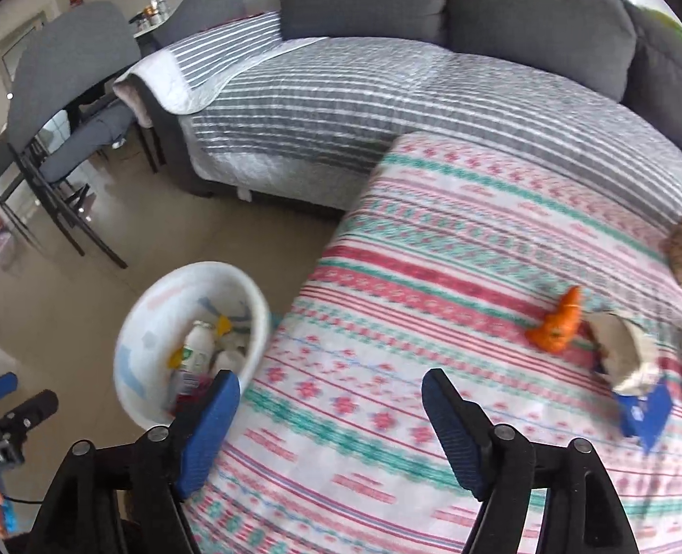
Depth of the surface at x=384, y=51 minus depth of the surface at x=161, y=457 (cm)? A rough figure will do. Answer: 48 centimeters
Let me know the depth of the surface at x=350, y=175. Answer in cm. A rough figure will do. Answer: 53 centimeters
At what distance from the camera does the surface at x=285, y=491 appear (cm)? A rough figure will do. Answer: 15 centimeters
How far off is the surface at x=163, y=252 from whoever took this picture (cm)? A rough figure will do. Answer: 77 centimeters
